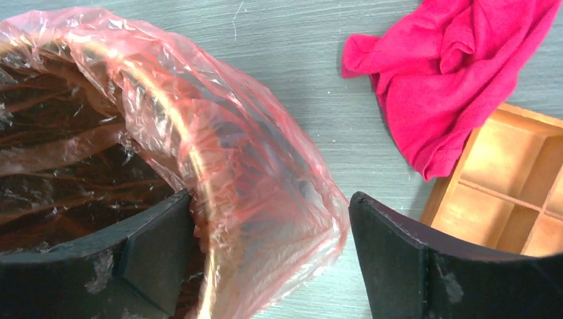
Along the camera's viewing axis, the magenta cloth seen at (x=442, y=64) is three hundred eighteen millimetres out.
The trash bag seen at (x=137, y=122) lies roughly seventy-seven millimetres from the fingertips.
The arm's lateral step to align the jaws with the magenta cloth is one hundred eighty-seven millimetres right.
